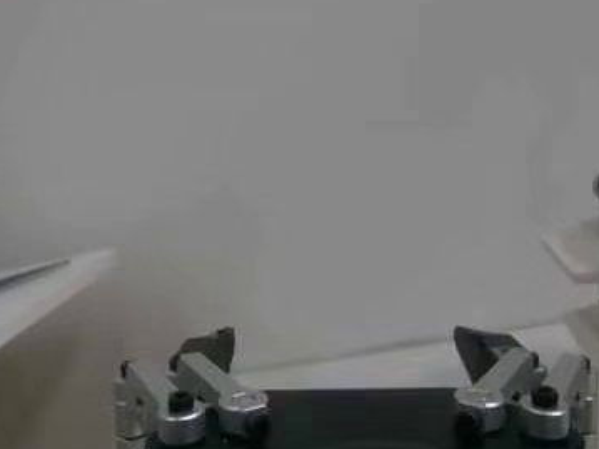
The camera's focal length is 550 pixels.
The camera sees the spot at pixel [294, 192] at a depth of 69.0 cm.
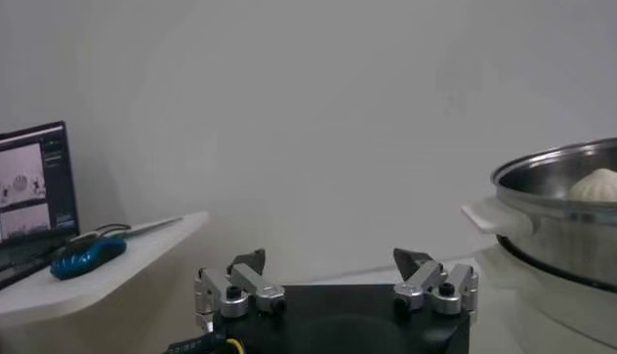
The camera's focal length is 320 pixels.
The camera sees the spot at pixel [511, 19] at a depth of 58.9 cm.
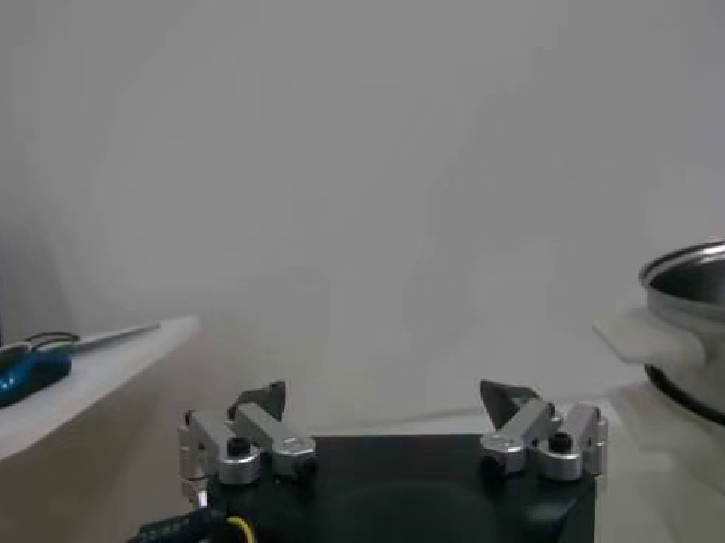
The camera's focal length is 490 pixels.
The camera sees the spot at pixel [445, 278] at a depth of 67.0 cm.
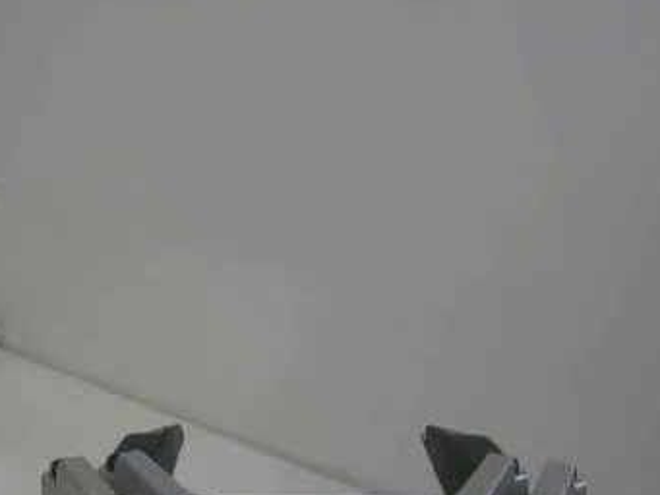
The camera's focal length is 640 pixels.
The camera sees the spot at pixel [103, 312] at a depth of 56.8 cm.
